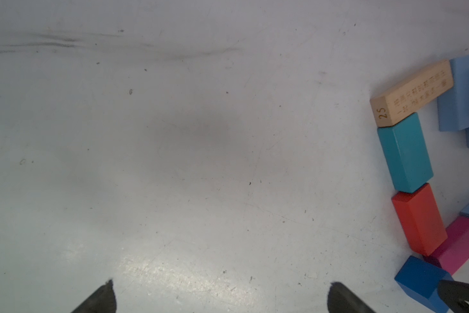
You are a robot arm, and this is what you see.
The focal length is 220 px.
0.052 m: is the tan block wider than that? (Y/N)
N
Measure longest side of the tan block. Round it.
approximately 0.08 m
